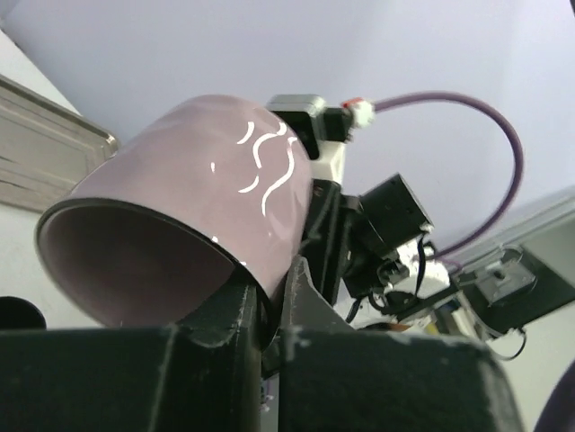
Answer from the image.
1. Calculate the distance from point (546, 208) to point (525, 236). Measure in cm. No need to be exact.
8 cm
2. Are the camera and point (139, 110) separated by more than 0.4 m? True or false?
true
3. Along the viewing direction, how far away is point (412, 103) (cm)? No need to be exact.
76 cm
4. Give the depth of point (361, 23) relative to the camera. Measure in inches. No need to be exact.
27 in
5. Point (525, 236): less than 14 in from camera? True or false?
false
